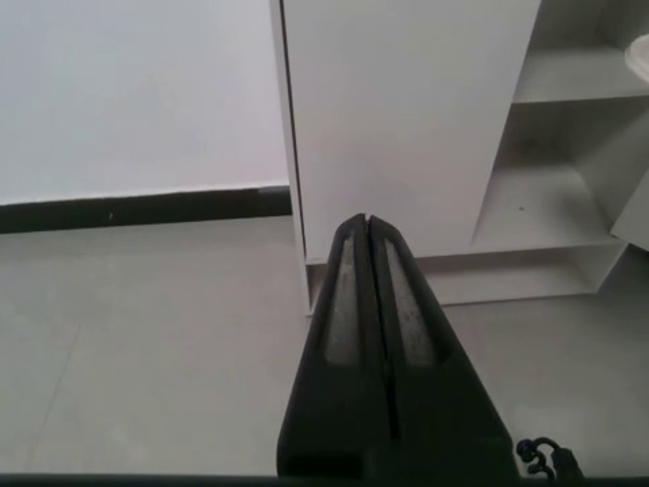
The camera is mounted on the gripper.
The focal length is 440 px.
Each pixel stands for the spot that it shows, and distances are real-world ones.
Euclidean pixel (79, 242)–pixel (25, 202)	4.4 inches
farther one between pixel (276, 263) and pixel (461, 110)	pixel (276, 263)
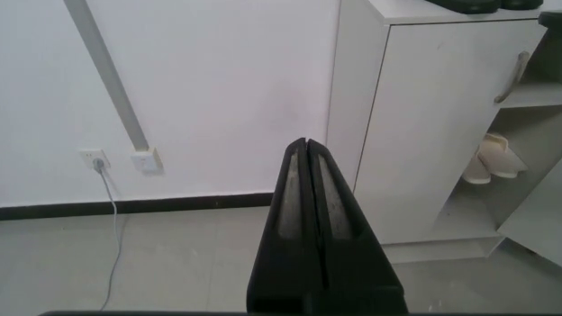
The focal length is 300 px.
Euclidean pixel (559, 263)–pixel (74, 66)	49.3 inches
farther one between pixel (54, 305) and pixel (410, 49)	pixel (54, 305)
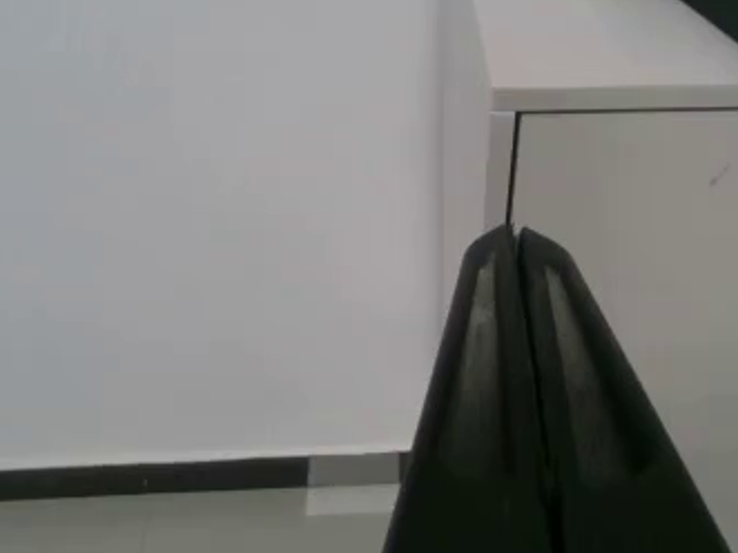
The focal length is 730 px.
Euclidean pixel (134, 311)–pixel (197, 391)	4.9 inches
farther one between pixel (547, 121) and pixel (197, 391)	pixel (197, 391)
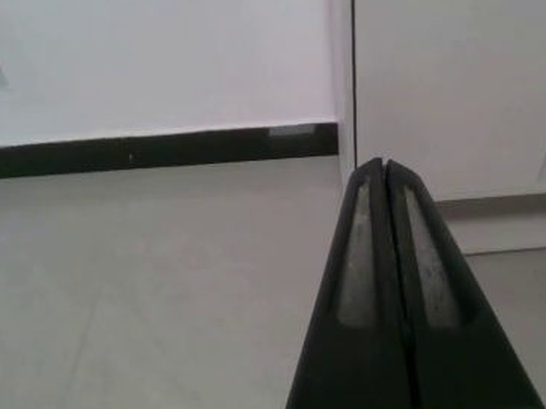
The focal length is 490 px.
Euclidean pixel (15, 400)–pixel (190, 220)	12.2 inches
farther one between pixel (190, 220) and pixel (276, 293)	pixel (190, 220)
